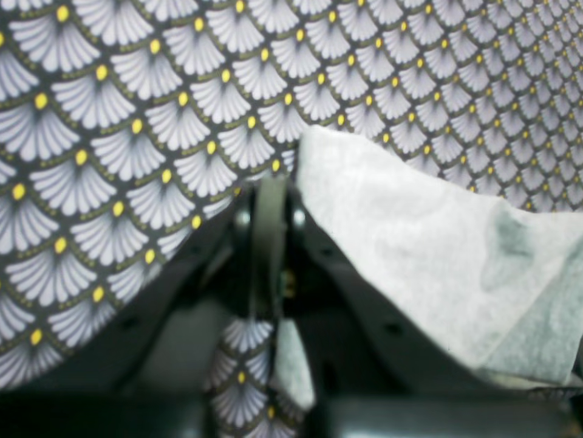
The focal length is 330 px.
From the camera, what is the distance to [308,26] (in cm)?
19.9

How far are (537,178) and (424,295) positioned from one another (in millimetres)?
207

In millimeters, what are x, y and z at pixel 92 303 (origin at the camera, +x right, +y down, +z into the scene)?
(-90, 39, 141)

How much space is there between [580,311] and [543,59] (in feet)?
0.763

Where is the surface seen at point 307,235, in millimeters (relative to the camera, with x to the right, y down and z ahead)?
(4, 5, 93)

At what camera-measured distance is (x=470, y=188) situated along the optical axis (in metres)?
0.277

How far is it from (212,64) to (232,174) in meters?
0.058

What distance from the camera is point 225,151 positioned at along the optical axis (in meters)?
0.174

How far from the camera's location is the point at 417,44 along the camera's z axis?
24.6 centimetres

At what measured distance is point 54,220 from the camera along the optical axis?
0.134m

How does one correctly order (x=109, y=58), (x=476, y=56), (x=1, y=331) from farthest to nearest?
(x=476, y=56) → (x=109, y=58) → (x=1, y=331)

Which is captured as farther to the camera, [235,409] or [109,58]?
[235,409]

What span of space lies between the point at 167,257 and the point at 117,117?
7.1 cm

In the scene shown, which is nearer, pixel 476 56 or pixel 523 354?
pixel 523 354

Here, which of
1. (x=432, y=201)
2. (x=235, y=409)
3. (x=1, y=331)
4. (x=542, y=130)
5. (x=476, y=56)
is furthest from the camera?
(x=542, y=130)

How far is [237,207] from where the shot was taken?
0.332ft

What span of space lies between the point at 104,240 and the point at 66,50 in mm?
86

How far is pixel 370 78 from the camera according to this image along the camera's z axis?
0.224 meters

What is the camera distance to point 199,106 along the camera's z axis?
16.7cm

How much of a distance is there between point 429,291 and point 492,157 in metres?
0.155

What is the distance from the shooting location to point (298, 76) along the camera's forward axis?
0.646 feet

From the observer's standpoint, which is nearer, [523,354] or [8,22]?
[8,22]

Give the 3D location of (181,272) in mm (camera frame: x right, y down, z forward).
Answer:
(-26, 13, 76)
